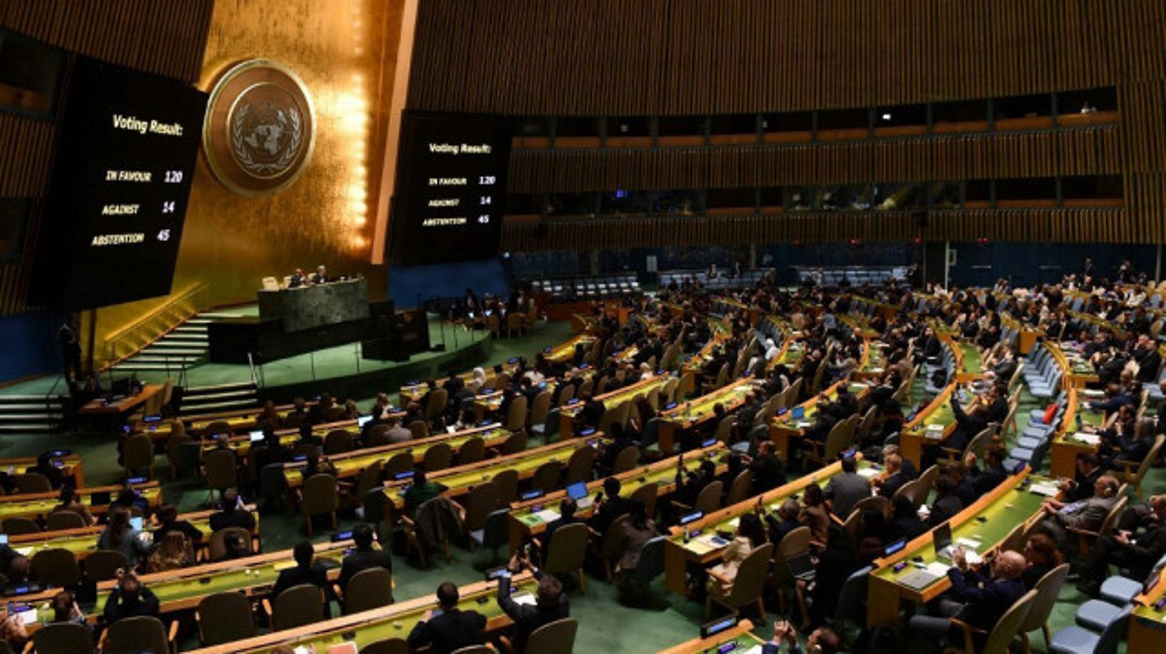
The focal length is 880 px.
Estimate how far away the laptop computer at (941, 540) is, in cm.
748.0
